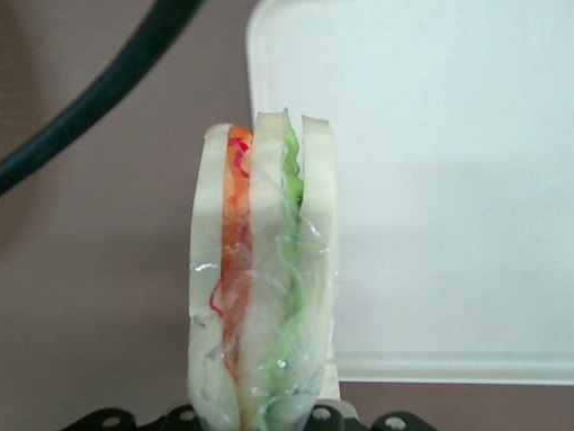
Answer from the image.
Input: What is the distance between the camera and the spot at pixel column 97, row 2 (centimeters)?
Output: Roughly 30.8 cm from the viewpoint.
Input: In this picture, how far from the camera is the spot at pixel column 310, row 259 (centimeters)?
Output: The camera is 11.6 cm from the spot at pixel column 310, row 259.
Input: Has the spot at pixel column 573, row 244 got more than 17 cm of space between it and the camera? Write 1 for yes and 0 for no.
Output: 1
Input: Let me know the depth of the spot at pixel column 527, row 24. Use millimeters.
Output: The spot at pixel column 527, row 24 sits about 260 mm away.
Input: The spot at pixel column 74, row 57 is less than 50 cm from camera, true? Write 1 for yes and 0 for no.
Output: 1
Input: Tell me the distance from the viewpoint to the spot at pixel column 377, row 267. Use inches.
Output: Its depth is about 11.8 in.
